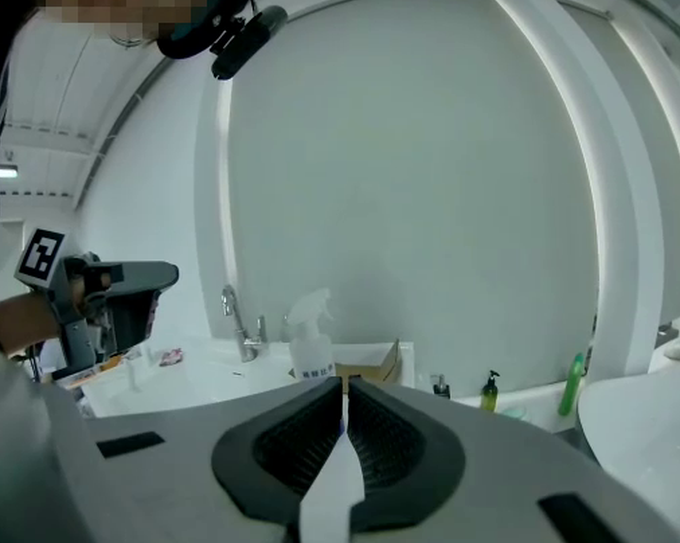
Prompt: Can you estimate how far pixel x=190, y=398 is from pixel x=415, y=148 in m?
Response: Estimated: 1.147 m.

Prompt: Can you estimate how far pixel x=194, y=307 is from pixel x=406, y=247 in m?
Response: Estimated: 0.903 m.

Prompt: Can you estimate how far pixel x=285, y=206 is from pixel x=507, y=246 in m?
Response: Estimated: 0.848 m.

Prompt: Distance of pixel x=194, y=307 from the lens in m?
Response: That's 0.779 m.

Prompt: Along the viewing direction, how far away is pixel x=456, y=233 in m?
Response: Its depth is about 0.622 m.

